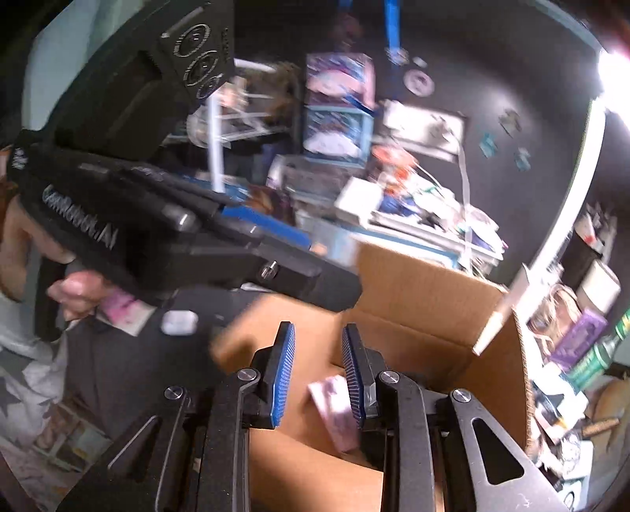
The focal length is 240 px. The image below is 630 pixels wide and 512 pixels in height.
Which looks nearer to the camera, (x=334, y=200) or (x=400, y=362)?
(x=400, y=362)

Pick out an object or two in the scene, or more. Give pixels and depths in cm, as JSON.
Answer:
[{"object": "pink packet", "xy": [335, 410], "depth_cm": 21.2}, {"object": "white earbud case", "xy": [180, 321], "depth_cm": 30.4}, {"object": "box", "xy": [414, 307], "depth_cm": 20.0}]

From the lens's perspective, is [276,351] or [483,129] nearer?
[276,351]

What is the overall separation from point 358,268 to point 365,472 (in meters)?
0.160

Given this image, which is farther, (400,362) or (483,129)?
(483,129)

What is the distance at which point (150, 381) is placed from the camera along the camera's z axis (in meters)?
0.247

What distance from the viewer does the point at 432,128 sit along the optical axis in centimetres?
34.3

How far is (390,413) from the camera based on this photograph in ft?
0.210

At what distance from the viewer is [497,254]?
246mm

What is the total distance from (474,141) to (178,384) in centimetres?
59.7

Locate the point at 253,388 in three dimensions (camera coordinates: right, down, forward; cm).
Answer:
(-2.0, 4.0, 7.3)

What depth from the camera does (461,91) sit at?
0.899ft

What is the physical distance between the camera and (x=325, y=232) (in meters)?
0.317

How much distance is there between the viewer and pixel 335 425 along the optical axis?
0.198 m

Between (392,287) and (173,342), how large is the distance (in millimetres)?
306

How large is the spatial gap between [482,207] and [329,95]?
340mm

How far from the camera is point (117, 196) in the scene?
0.221ft

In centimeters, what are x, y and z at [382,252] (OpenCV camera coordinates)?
(5.7, -1.3, 19.5)
